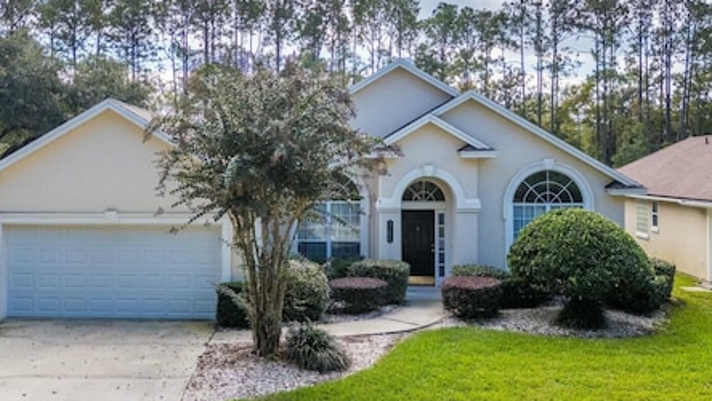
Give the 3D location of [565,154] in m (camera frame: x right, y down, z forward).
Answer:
(5.55, -1.21, 15.89)

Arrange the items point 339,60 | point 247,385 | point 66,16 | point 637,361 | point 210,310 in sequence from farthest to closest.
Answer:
point 339,60, point 66,16, point 210,310, point 637,361, point 247,385

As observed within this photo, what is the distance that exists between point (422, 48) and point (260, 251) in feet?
122

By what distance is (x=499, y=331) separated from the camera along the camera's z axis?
11.3 m

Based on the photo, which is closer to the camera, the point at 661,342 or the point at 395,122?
the point at 661,342

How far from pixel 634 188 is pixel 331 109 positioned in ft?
35.3

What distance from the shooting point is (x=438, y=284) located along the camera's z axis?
52.5 ft

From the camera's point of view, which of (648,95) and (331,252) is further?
(648,95)

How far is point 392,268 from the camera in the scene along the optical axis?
45.9 feet

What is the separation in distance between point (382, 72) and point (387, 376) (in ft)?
37.0

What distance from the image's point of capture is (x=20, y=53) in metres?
26.5

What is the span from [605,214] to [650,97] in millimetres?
34214

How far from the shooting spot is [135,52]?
3751cm

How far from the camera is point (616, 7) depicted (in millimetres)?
44917

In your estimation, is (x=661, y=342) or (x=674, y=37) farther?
(x=674, y=37)

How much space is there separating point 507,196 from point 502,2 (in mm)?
33965

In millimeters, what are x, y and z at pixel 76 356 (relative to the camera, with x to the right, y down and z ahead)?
(-4744, 2654, 9084)

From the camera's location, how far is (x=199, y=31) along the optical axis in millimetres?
37926

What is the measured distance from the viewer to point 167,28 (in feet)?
124

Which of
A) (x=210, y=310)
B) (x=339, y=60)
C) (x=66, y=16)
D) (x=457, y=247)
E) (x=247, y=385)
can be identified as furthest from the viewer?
(x=339, y=60)

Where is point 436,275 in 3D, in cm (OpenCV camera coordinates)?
(224, 211, 1619)

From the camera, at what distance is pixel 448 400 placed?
7.38m

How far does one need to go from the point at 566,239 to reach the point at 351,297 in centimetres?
456
